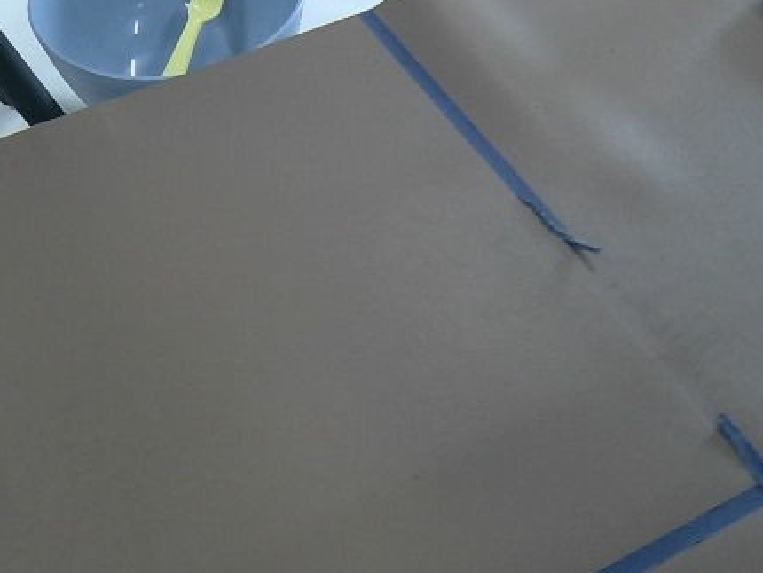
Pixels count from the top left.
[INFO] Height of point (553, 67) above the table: 0.0 centimetres
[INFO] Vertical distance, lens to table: 32.2 centimetres
